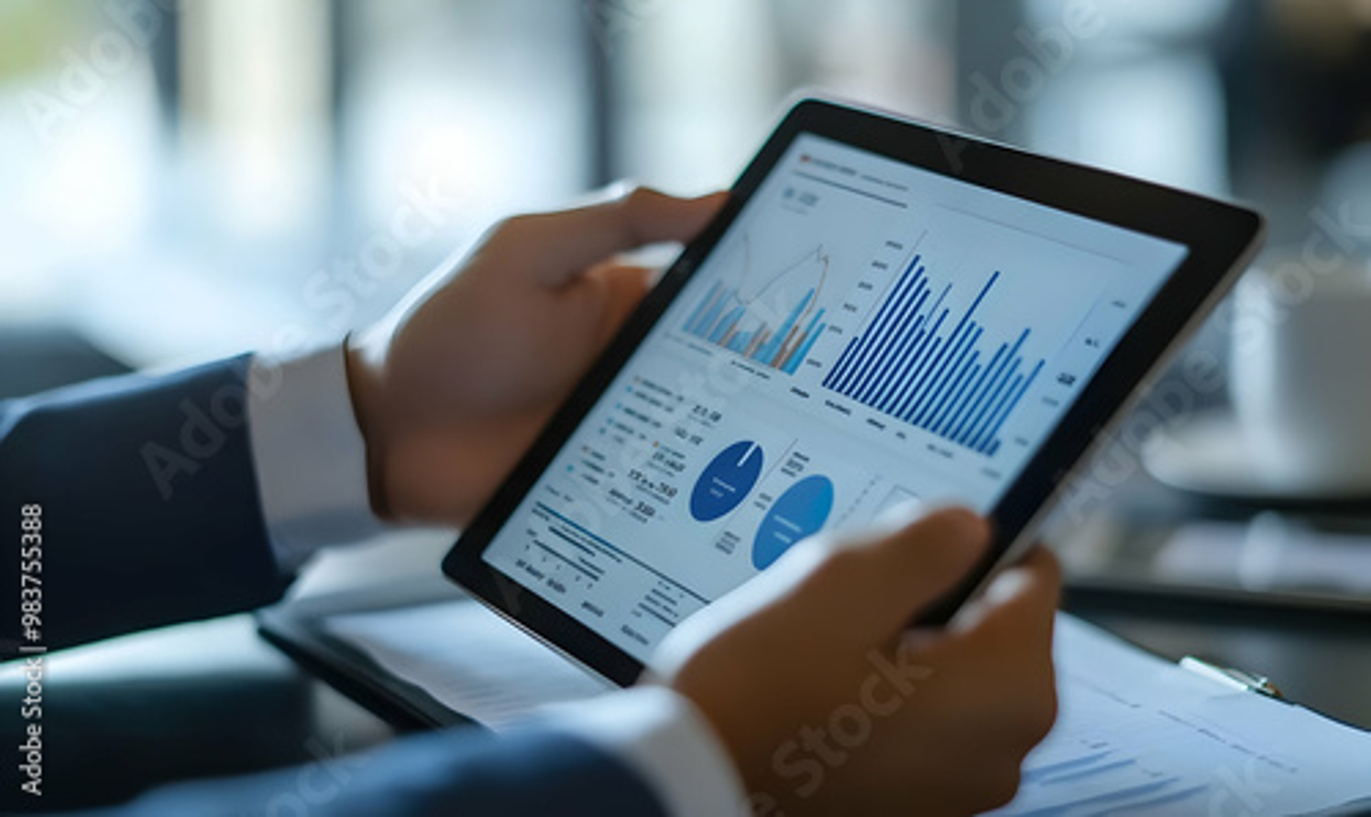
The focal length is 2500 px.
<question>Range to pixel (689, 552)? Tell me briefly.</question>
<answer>It's 725mm away.</answer>
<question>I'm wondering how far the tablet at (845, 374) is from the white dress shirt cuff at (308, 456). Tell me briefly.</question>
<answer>Around 220mm.</answer>
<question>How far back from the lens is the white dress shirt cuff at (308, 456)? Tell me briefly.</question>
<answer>Roughly 857mm from the viewpoint.</answer>
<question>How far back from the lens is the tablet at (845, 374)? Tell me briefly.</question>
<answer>About 728mm.</answer>
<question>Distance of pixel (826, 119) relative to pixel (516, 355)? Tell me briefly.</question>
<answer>roughly 149mm</answer>
